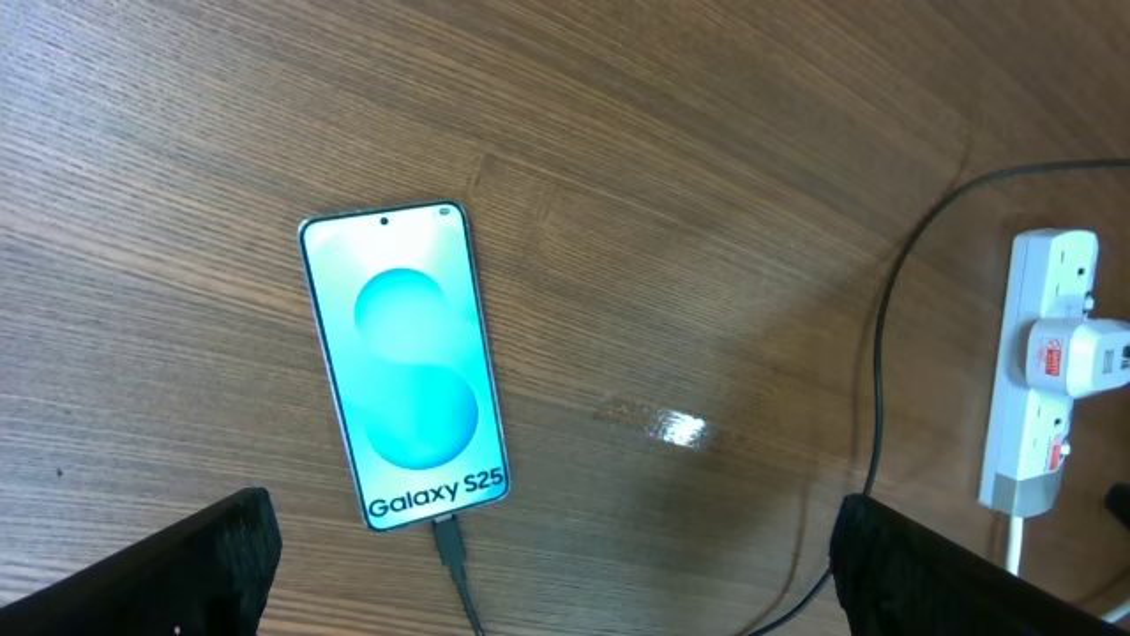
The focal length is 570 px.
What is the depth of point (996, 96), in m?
0.37
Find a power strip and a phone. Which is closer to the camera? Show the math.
Power strip: at (1053, 253), depth ≈ 37.5 cm
Phone: at (391, 257), depth ≈ 24.7 cm
Compare the depths: 24.7 < 37.5
Closer to the camera: phone
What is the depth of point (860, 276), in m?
0.35
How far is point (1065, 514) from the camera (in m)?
0.47
